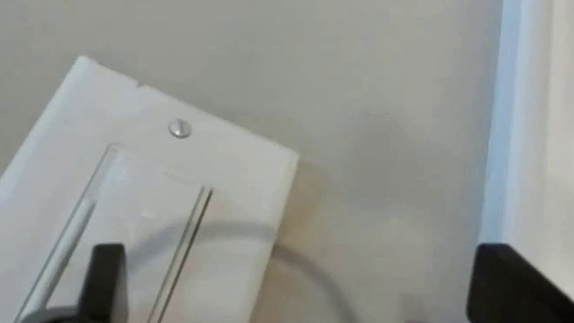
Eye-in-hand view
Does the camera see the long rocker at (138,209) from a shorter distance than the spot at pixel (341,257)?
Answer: yes
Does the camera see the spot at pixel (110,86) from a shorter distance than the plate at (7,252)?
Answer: no
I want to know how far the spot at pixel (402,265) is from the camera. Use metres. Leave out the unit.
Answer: 0.213
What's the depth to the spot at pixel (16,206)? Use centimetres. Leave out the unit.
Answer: 16.5
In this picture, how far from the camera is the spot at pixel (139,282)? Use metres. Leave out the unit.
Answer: 0.165
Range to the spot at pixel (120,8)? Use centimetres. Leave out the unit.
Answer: 22.5
